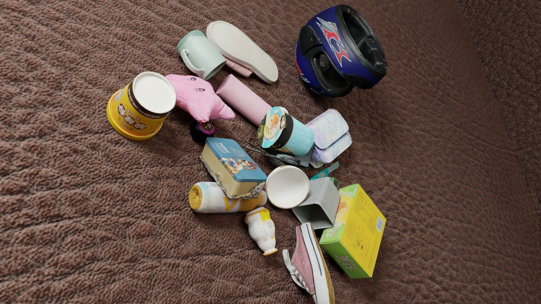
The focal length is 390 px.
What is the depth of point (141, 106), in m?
0.75
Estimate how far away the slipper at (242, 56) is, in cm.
108.9
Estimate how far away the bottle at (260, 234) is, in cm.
91.1
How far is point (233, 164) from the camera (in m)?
0.85
